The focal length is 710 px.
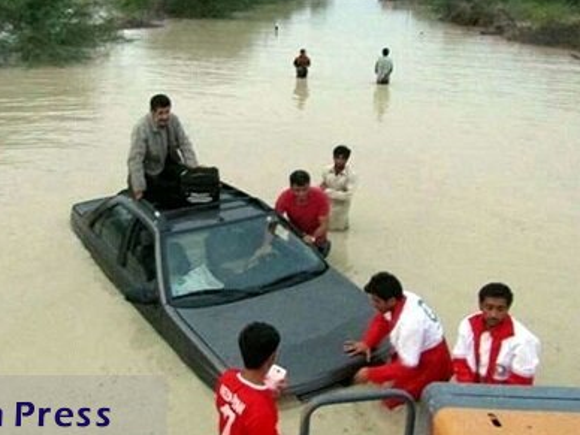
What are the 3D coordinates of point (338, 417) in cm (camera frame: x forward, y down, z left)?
(511, 142, -35)

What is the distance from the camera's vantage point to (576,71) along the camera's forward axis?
27.6m

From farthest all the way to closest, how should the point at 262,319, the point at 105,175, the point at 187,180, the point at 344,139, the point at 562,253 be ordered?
the point at 344,139 > the point at 105,175 > the point at 562,253 > the point at 187,180 > the point at 262,319

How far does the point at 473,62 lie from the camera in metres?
29.7

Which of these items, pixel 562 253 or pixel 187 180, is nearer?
pixel 187 180

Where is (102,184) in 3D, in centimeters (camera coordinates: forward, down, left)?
(1102, -51, 290)

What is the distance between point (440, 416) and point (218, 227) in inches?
140

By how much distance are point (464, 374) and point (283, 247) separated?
2.13 m

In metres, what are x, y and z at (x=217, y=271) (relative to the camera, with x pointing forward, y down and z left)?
(5.76, 0.43, 0.58)

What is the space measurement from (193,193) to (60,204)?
14.0ft

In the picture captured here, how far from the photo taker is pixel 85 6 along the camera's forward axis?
2967 centimetres

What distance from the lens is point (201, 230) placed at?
590cm

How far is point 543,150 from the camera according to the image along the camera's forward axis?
14.1 meters

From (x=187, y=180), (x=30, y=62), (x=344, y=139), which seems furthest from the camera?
(x=30, y=62)

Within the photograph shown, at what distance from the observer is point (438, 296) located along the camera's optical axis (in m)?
7.40

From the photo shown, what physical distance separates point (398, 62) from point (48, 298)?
24172 millimetres

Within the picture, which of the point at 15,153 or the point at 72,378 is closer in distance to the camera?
the point at 72,378

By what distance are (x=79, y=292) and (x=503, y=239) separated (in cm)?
521

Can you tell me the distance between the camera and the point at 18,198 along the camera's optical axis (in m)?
10.2

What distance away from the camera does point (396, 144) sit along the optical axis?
47.2 ft

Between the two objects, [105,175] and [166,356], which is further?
[105,175]

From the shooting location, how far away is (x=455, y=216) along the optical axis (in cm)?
1000

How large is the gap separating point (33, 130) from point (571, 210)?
10.4 m
